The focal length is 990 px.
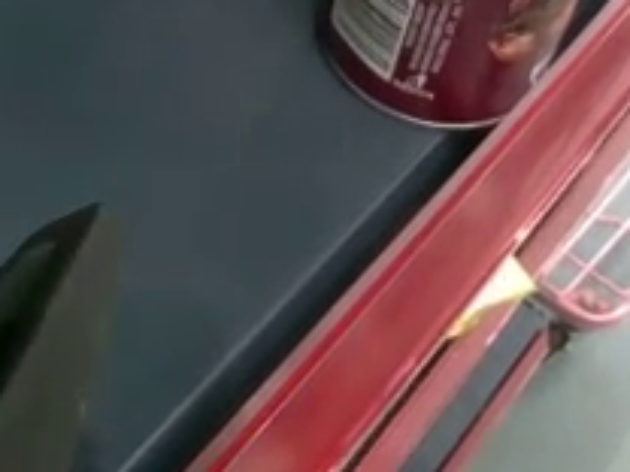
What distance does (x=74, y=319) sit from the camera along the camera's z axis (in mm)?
110

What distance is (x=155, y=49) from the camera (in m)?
0.276

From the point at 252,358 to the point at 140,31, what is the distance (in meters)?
0.104

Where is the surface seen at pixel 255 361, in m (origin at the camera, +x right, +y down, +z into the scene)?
(-0.012, 0.029, 0.225)

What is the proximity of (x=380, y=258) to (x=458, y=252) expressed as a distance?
0.118 ft

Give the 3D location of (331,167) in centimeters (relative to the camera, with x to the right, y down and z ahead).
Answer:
(0.6, -1.7, 25.9)

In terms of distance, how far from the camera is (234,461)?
0.219 metres

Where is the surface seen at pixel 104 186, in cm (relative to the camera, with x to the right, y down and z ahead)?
(-5.0, -1.1, 24.9)

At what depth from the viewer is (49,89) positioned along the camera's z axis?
0.866 feet

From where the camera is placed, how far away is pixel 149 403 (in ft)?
0.707

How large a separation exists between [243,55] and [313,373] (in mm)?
95

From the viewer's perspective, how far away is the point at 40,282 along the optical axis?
0.349 feet

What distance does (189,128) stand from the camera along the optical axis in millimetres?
262

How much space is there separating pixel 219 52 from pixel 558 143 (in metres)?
0.109

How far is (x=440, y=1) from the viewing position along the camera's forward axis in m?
0.240

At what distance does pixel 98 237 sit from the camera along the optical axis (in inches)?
4.67
